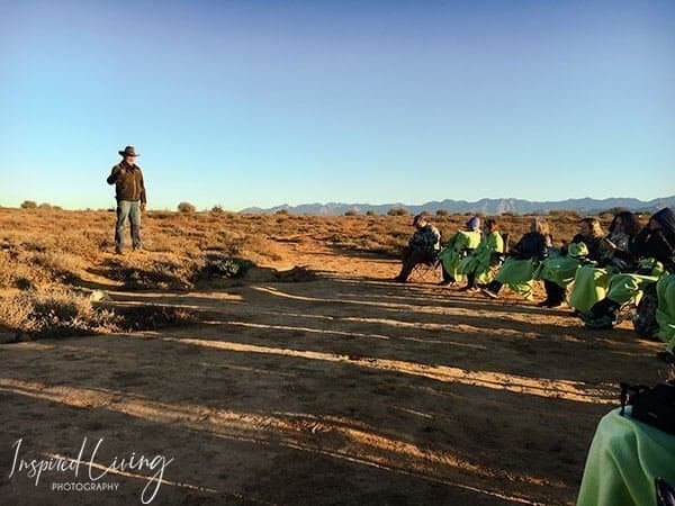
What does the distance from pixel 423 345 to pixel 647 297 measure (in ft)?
9.76

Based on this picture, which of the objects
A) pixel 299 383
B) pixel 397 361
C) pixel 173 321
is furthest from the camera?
pixel 173 321

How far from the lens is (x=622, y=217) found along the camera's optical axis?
7.82 meters

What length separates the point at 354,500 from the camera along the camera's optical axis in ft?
8.87

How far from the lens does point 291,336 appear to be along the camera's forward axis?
6.22 meters

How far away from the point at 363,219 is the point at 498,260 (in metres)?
27.9

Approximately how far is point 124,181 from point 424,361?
813 cm

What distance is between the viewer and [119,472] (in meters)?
2.90

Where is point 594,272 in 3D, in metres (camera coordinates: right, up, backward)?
(3.50, -0.27, -7.07)

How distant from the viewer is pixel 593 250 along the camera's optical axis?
8.36 m

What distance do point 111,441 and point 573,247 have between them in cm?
742

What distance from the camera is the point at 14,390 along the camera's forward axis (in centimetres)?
400

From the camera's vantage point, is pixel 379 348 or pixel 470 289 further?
pixel 470 289

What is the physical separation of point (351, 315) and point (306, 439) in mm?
4355

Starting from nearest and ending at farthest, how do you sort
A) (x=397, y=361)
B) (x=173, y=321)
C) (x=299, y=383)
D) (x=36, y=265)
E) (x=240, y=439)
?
(x=240, y=439) < (x=299, y=383) < (x=397, y=361) < (x=173, y=321) < (x=36, y=265)

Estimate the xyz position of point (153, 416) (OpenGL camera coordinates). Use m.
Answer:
(-1.29, -1.15, -3.65)

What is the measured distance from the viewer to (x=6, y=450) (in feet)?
10.0

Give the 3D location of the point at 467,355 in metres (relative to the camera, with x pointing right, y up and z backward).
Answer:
(1.41, -1.12, -5.65)

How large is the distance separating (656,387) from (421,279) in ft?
35.3

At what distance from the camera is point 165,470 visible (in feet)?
9.63

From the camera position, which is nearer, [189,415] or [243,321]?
[189,415]

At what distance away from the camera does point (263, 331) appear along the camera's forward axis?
6453 millimetres

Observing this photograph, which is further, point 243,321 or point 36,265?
point 36,265
